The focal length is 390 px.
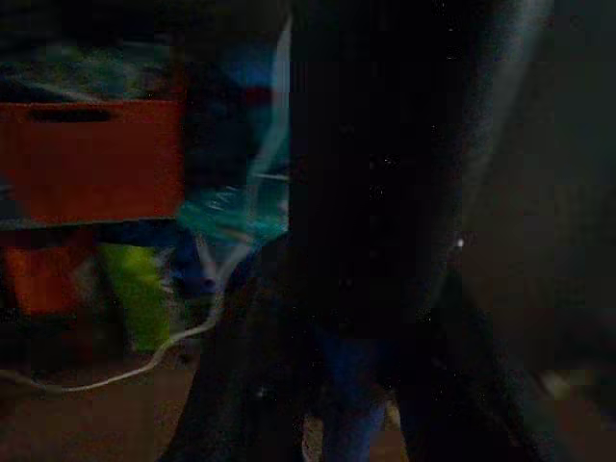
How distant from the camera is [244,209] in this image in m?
0.66

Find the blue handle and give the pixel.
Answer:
(352, 414)

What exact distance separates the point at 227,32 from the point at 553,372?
3.473 ft

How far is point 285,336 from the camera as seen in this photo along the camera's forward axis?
6.2 centimetres

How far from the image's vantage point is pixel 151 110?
1.708 feet

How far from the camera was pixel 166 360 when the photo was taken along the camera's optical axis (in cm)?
95.9

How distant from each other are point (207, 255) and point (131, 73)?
1.135 ft

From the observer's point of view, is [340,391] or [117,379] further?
[117,379]

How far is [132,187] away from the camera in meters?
0.60

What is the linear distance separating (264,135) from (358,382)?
0.62 m

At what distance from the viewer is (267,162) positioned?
0.69m

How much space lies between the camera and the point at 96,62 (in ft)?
2.06

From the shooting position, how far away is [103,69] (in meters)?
0.61

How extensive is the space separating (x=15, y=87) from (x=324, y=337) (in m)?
0.67

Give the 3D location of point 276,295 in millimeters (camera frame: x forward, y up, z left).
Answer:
(67, -12, 5)

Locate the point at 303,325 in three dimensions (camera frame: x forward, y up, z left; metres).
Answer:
(0.065, -0.016, 0.001)

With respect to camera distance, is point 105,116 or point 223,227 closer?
point 105,116

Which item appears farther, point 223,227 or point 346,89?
point 223,227
